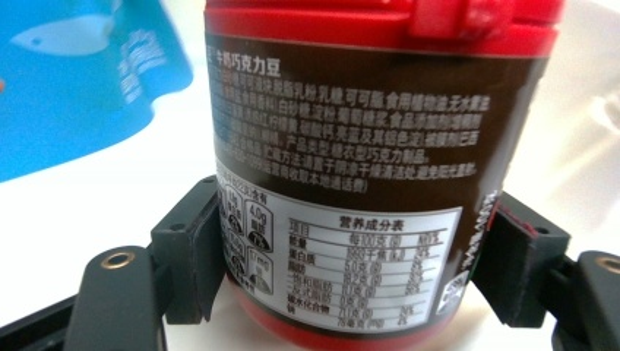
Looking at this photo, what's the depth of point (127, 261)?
Approximately 6.2 cm.

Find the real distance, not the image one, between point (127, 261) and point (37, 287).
Approximately 6.9 cm.

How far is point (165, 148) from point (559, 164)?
Approximately 16.2 cm.

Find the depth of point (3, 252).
Approximately 10.7 cm.

